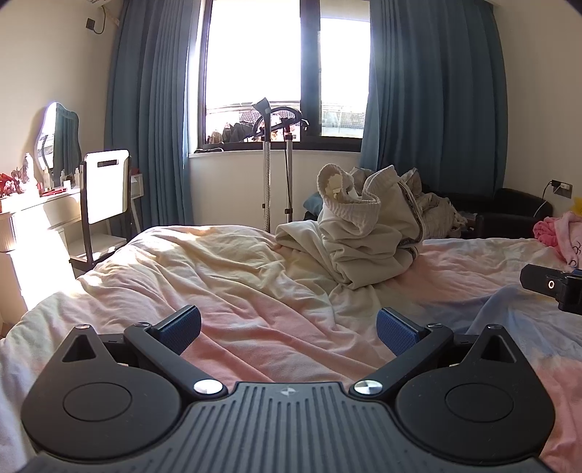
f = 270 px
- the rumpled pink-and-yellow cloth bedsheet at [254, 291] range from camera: 0.44 metres
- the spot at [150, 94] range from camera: 1.52 metres
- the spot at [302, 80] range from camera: 1.68 metres
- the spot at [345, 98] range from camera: 1.74 metres
